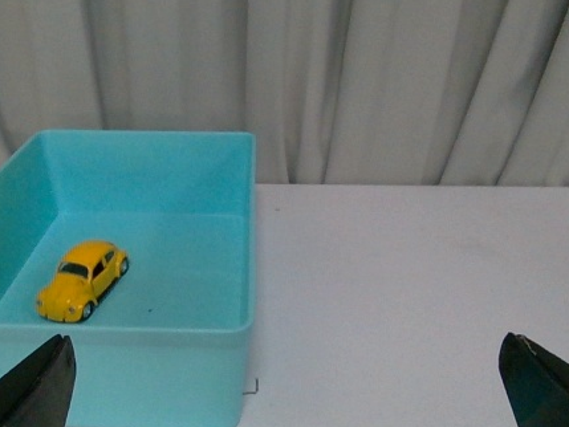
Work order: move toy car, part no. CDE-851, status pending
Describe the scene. A small yellow toy car sits inside a light blue bin on the left of a plain white surface. Grey curtains hang behind it, and the right side of the surface is empty. Dark gripper tips show at the lower left and right edges.
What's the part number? The part number is CDE-851.
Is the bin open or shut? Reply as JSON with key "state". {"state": "open"}
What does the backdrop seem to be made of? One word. Fabric
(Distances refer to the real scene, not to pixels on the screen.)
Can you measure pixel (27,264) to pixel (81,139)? 146 millimeters
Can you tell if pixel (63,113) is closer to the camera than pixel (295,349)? Nope
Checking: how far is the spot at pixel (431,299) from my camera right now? 533 millimeters
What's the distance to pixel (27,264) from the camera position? 505 millimeters
